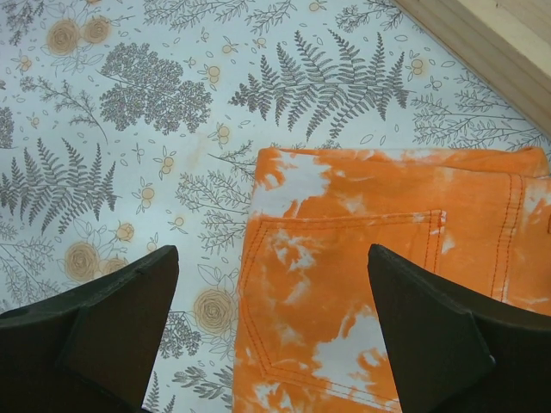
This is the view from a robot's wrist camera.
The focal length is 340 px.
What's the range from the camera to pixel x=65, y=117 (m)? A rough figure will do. 0.35 m.
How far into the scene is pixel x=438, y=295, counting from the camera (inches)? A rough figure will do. 4 in.
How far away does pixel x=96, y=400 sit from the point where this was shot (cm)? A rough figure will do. 8 cm.
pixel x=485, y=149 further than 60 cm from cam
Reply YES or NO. NO.
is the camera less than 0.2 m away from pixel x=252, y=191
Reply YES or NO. NO.
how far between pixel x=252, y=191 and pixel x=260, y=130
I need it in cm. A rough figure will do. 6 cm.
